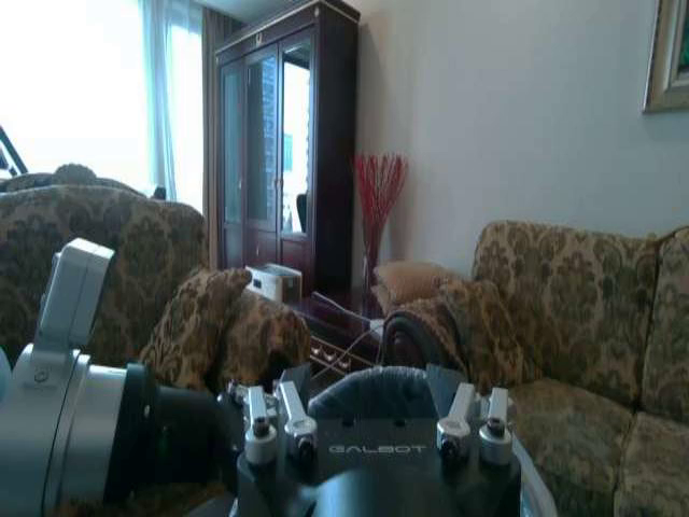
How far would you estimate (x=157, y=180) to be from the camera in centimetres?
345.1

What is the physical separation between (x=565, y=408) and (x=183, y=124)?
12.385 ft

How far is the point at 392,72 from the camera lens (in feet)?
8.49

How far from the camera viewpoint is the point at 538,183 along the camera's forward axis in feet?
6.39

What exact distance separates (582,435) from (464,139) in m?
1.49

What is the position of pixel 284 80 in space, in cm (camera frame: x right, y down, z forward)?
(-49.2, -109.3, 278.7)

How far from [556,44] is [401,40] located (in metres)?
1.04

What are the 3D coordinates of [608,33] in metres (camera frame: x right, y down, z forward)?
(1.285, -0.842, 1.702)

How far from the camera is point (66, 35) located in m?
2.97

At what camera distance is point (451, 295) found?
1513mm

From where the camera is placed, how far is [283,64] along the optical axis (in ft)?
9.10

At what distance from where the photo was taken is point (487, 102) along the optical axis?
6.968 feet

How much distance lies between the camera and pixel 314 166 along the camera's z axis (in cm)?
256.5

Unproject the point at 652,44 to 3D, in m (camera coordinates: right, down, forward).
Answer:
(1.393, -0.745, 1.583)

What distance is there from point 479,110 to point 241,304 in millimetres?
1676

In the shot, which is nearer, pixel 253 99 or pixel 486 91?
pixel 486 91

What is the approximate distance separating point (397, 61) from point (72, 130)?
9.248 ft

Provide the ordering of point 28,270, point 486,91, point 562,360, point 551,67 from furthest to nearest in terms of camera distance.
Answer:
point 486,91
point 551,67
point 562,360
point 28,270

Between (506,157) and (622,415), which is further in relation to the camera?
(506,157)

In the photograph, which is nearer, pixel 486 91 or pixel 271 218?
pixel 486 91

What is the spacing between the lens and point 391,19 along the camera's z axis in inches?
101.44

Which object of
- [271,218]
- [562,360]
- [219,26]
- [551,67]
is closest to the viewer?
[562,360]

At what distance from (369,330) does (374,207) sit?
871 millimetres
